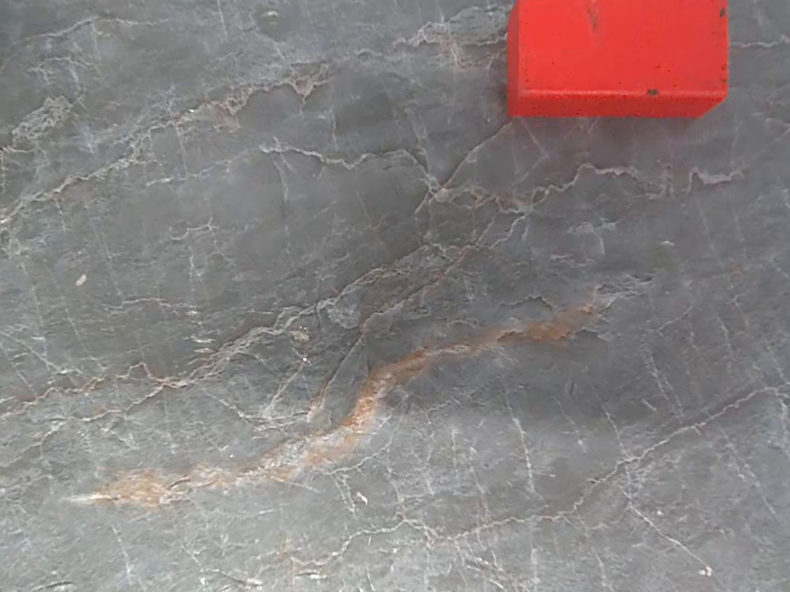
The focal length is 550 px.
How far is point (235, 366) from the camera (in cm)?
17.7
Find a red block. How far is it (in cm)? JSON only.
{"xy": [604, 52], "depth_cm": 16.3}
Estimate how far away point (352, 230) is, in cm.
17.7
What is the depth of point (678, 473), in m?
0.171
